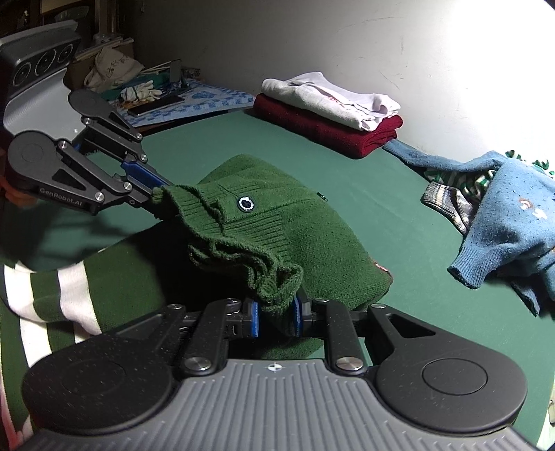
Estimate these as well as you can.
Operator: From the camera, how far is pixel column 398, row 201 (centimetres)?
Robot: Depth: 34.8cm.
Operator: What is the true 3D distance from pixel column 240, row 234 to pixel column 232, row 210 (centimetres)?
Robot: 1.7cm
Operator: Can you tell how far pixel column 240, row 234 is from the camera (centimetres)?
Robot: About 15.1cm from the camera.
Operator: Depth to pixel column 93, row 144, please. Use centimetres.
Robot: It's roughly 17.2cm from the lens.
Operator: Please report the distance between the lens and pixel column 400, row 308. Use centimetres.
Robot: Roughly 21.7cm from the viewpoint.
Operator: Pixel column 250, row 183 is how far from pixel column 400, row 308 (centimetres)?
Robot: Close to 17.8cm.
